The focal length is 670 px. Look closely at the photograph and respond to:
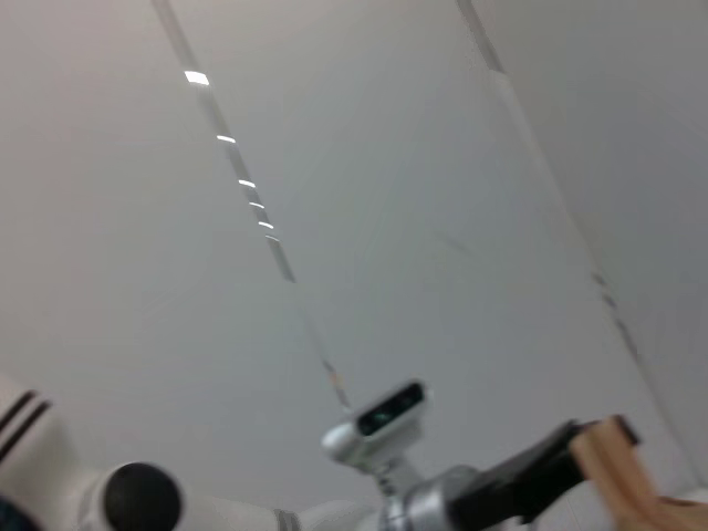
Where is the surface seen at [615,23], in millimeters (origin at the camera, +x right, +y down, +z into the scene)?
(314, -301, 837)

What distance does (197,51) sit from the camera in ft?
3.044

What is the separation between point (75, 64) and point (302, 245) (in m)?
0.385

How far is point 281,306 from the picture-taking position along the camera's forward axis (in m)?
0.911

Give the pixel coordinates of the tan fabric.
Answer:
(620,466)

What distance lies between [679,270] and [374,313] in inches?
15.63

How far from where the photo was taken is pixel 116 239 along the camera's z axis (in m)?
0.890

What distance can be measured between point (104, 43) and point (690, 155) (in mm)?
766

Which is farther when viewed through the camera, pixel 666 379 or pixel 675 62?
pixel 666 379

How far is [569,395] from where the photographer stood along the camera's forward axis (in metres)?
0.946

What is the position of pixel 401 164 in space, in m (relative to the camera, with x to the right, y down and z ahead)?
(0.056, -0.147, 0.952)

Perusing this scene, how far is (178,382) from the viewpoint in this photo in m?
0.884

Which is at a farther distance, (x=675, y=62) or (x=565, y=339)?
(x=565, y=339)

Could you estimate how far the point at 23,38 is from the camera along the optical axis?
0.899 meters

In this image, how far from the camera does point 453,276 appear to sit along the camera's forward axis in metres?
0.947

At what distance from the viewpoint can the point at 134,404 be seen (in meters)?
0.875

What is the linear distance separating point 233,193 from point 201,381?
0.841ft
